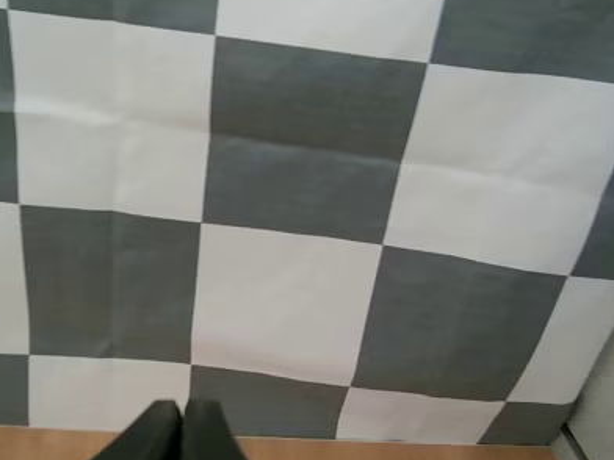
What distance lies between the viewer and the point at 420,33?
440mm

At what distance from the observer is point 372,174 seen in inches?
19.37

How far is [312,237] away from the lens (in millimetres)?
517

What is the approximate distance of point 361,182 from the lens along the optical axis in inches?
19.51

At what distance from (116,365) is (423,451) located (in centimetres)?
32.9

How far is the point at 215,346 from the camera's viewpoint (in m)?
0.566

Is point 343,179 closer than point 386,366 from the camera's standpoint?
Yes

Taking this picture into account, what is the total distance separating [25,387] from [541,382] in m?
0.500

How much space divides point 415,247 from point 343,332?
4.12 inches

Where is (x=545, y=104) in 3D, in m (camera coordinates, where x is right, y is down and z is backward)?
(0.175, -0.093, -0.468)

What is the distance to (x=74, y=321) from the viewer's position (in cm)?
54.3

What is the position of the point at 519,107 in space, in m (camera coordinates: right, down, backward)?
(0.156, -0.091, -0.468)

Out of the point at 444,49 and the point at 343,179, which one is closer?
the point at 444,49

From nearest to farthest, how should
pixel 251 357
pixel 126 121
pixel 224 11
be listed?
pixel 224 11, pixel 126 121, pixel 251 357

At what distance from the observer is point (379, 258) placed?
52.8cm

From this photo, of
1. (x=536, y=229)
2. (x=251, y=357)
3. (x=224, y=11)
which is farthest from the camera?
(x=251, y=357)

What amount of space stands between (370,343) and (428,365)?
0.062 m

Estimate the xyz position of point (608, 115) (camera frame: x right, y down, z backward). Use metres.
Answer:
(0.222, -0.085, -0.472)

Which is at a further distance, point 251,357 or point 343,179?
point 251,357

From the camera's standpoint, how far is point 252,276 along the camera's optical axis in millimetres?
533

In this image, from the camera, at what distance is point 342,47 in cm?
44.2

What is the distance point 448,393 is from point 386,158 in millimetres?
256

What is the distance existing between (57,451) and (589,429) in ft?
1.709
